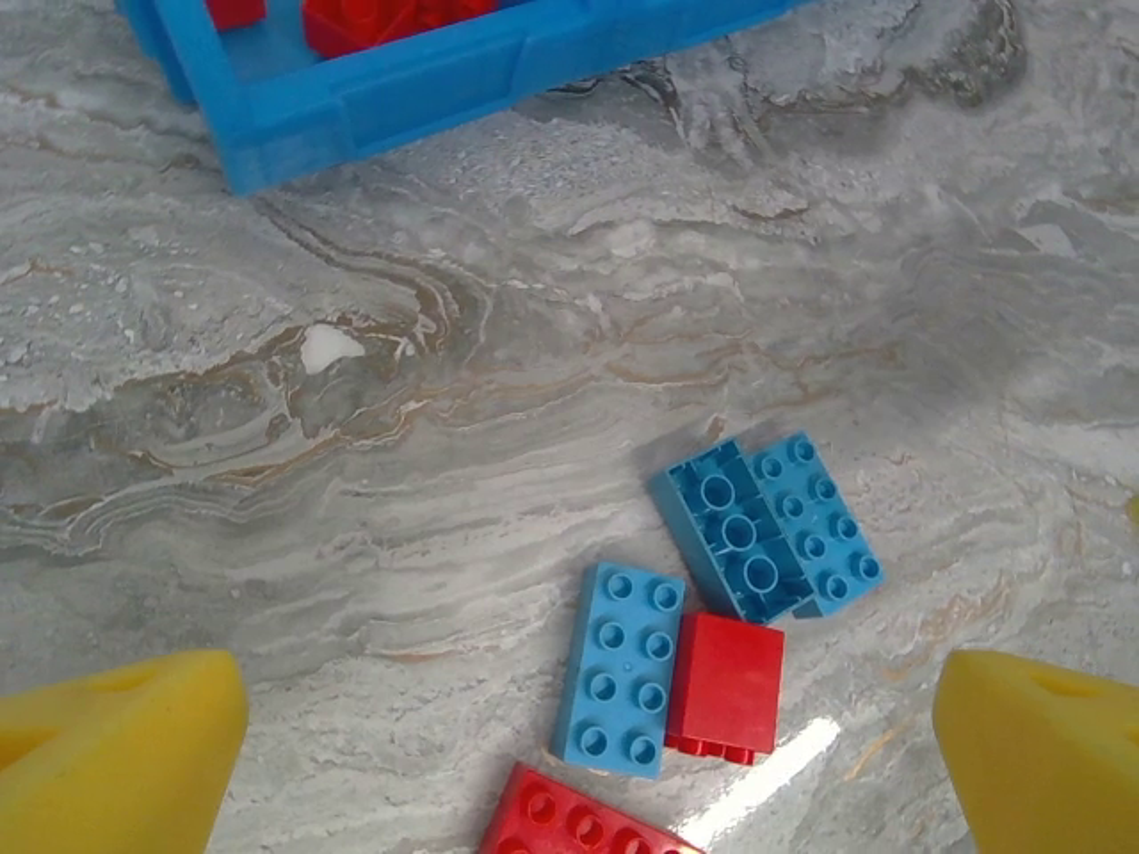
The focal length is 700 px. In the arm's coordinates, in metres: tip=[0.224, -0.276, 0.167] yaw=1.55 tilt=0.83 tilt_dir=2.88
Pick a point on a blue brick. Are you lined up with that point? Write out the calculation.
Blue brick: pixel (725, 529)
Spot straight below the gripper: (472, 687)
Gap right in the image: about 0.088 m
Gap up in the image: about 0.055 m
Image right, in the arm's axes = (cos(yaw), sin(yaw)) = (cos(1.55), sin(1.55)) = (0.021, 1.000)
Image up, in the arm's axes = (-sin(yaw), cos(yaw)) = (-1.000, 0.021)
Move = gap right * image right + gap up * image up = 0.088 * (0.021, 1.000) + 0.055 * (-1.000, 0.021) = (-0.053, 0.089) m
Goal = tip + move = (0.224, -0.276) + (-0.053, 0.089) = (0.171, -0.187) m
Length of the move = sqrt((-0.053)^2 + 0.089^2) = 0.104 m
Lined up (within 0.02 m)? 0.104 >= 0.02, so no
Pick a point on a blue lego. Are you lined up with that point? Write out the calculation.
Blue lego: pixel (618, 671)
Spot straight below the gripper: (472, 687)
Gap right in the image: about 0.045 m
Gap up in the image: about 0.005 m
Image right, in the arm's axes = (cos(yaw), sin(yaw)) = (cos(1.55), sin(1.55)) = (0.021, 1.000)
Image up, in the arm's axes = (-sin(yaw), cos(yaw)) = (-1.000, 0.021)
Move = gap right * image right + gap up * image up = 0.045 * (0.021, 1.000) + 0.005 * (-1.000, 0.021) = (-0.004, 0.045) m
Goal = tip + move = (0.224, -0.276) + (-0.004, 0.045) = (0.220, -0.231) m
Length of the move = sqrt((-0.004)^2 + 0.045^2) = 0.045 m
Lined up (within 0.02 m)? 0.045 >= 0.02, so no
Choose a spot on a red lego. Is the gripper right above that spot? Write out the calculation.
Red lego: pixel (730, 659)
Spot straight below the gripper: (472, 687)
Gap right in the image: about 0.079 m
Gap up in the image: about 0.009 m
Image right, in the arm's axes = (cos(yaw), sin(yaw)) = (cos(1.55), sin(1.55)) = (0.021, 1.000)
Image up, in the arm's axes = (-sin(yaw), cos(yaw)) = (-1.000, 0.021)
Move = gap right * image right + gap up * image up = 0.079 * (0.021, 1.000) + 0.009 * (-1.000, 0.021) = (-0.007, 0.079) m
Goal = tip + move = (0.224, -0.276) + (-0.007, 0.079) = (0.217, -0.197) m
Length of the move = sqrt((-0.007)^2 + 0.079^2) = 0.079 m
Lined up (within 0.02 m)? 0.079 >= 0.02, so no
